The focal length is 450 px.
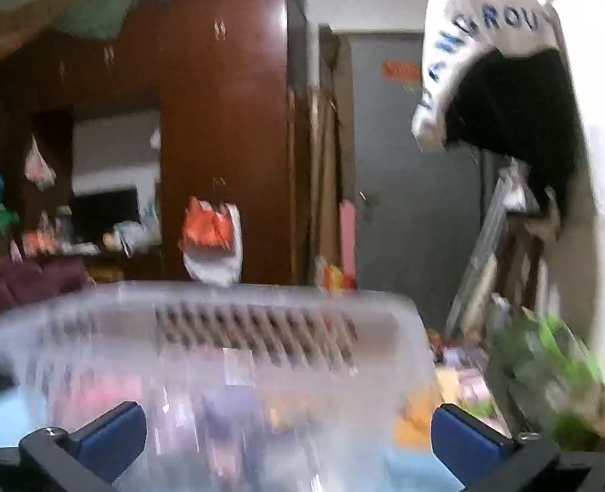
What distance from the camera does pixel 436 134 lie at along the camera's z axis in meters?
1.113

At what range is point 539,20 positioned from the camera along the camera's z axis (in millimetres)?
1137

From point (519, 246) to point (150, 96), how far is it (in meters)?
2.294

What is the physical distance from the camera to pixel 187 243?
2.439 metres

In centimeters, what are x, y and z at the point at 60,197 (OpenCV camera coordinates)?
(-182.7, -41.3, 305.8)

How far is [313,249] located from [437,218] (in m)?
0.760

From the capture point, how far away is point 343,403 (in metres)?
0.201

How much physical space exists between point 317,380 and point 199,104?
2482 mm

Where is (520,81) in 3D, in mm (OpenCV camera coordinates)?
(610, -478, 1102)

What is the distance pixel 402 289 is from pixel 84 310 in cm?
242.8

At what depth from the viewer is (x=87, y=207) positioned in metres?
2.933

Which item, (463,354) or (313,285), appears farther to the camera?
(313,285)

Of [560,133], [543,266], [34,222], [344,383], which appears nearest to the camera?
[344,383]

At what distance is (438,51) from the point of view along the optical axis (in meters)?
1.075

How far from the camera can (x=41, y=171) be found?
2819 mm

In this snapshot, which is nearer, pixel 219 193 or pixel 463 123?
pixel 463 123

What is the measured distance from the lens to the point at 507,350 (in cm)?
80.3

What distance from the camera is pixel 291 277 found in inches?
95.20

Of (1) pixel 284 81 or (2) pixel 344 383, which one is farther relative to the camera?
(1) pixel 284 81

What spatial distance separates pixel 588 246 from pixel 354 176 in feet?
5.666

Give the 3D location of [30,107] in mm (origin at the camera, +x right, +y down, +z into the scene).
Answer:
(-1914, -1052, 2679)

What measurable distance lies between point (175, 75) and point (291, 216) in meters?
1.100

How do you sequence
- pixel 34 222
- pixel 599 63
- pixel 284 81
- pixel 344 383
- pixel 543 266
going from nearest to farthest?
1. pixel 344 383
2. pixel 599 63
3. pixel 543 266
4. pixel 284 81
5. pixel 34 222
